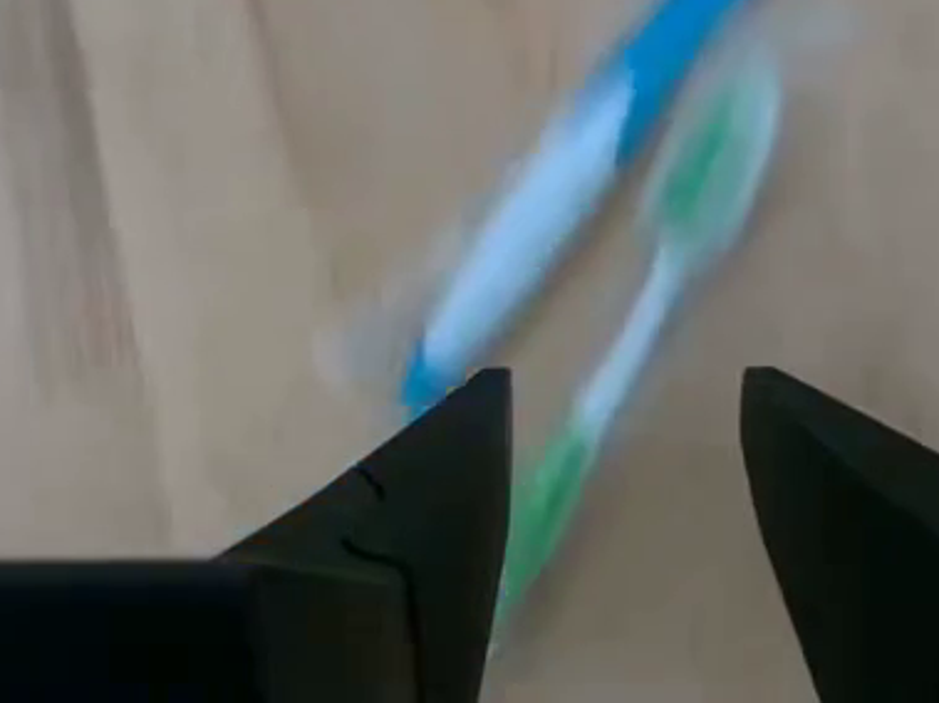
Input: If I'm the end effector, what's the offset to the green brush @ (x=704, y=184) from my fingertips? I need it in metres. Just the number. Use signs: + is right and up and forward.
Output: (0.02, 0.02, 0.04)
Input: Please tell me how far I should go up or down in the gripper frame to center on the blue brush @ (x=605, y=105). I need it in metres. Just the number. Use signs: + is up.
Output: 0.03
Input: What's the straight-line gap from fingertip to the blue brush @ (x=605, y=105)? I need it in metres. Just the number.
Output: 0.06
